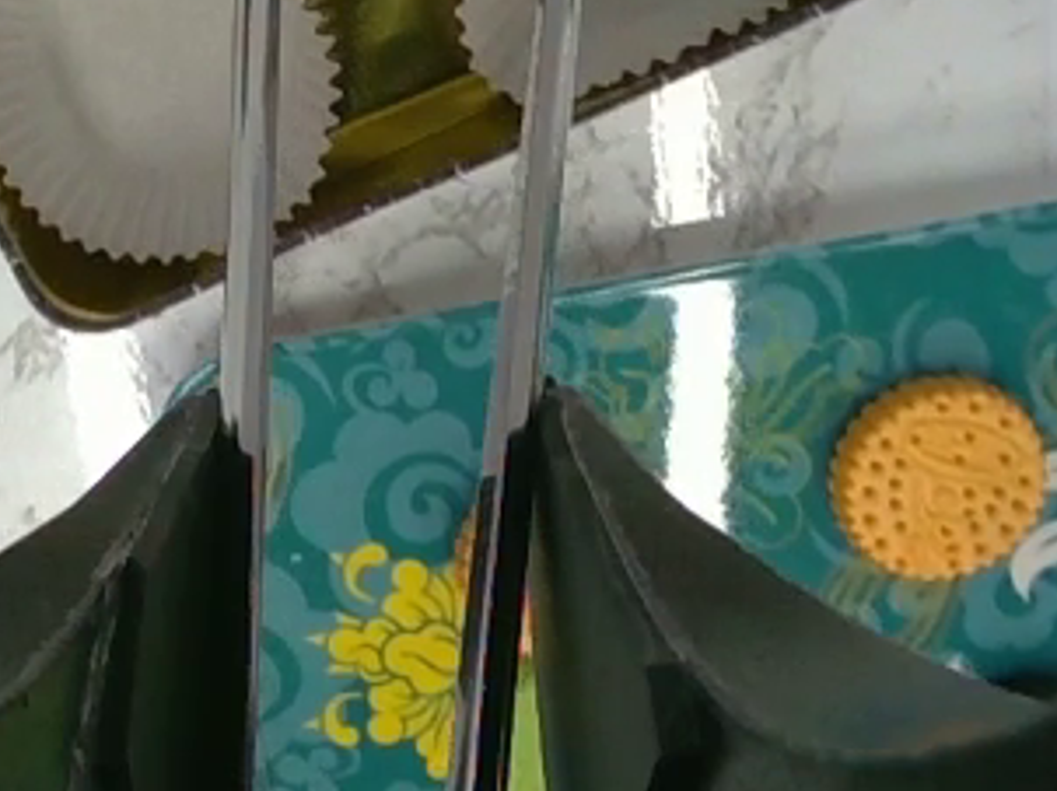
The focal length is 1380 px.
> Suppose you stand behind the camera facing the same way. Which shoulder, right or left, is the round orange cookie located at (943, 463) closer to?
Right
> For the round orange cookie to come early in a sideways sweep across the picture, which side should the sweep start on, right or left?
Right
